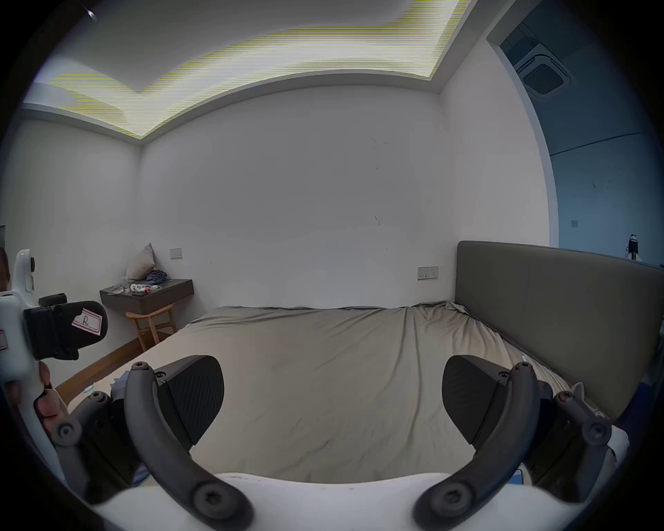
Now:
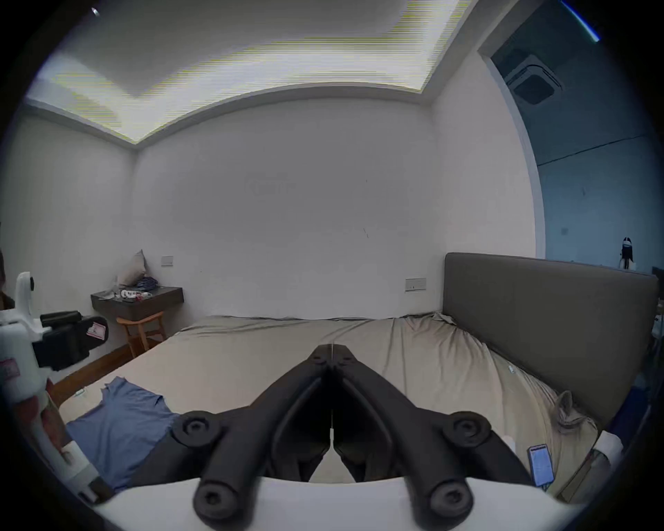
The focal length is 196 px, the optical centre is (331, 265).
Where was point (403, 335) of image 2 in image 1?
[415, 324]
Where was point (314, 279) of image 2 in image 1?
[325, 268]
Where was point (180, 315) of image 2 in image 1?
[190, 307]
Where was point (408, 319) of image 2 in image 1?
[420, 308]
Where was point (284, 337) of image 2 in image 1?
[295, 327]
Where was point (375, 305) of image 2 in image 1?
[387, 294]
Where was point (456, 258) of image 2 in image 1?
[469, 246]
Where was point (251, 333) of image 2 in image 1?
[262, 323]
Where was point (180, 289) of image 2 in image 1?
[189, 281]
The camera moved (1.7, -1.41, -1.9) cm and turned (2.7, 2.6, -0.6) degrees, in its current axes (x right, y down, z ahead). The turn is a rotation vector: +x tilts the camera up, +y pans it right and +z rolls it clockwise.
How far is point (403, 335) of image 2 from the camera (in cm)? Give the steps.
Same point in image 1: (415, 324)
Lens distortion: too large to triangulate
Estimated depth ≈ 112.9 cm
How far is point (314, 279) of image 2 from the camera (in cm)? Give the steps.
Same point in image 1: (325, 268)
Lens distortion: small
Corrected for the turn = (325, 268) rotated by (-2.7, -2.6, 0.6) degrees = (316, 277)
Parallax in x = 316 - 314 = 2 px, too small to triangulate
Estimated depth ≈ 143.0 cm
